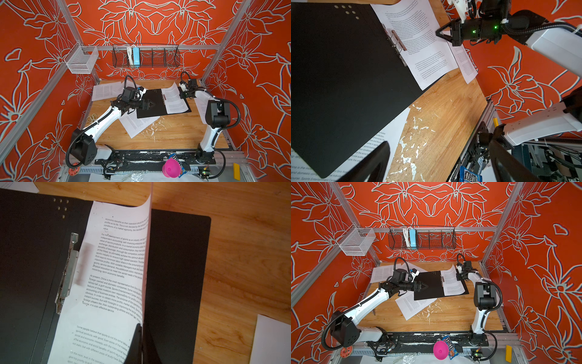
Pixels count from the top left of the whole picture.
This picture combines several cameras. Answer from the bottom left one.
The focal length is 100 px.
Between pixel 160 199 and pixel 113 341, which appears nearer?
pixel 113 341

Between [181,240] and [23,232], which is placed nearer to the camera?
[181,240]

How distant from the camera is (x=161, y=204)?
18.4 cm

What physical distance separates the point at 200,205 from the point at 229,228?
0.06 meters

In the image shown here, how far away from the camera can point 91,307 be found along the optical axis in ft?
0.56

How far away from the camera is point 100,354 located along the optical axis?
6.36 inches

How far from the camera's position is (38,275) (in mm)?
189

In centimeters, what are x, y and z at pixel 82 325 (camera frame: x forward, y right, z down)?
(16.9, -9.8, 8.6)

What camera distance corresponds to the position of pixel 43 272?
18.9 centimetres

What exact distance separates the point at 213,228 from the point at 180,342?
17.9 cm

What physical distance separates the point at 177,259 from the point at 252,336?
0.15 metres

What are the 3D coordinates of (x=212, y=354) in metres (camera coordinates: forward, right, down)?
(0.148, 0.103, 0.115)

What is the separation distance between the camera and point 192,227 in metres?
0.17

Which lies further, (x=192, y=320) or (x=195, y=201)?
(x=195, y=201)

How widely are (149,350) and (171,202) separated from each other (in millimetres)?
205

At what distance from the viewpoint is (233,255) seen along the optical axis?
161 mm

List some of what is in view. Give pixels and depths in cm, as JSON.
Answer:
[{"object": "sheet", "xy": [113, 269], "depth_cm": 17.5}]

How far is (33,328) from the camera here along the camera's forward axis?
7.02 inches
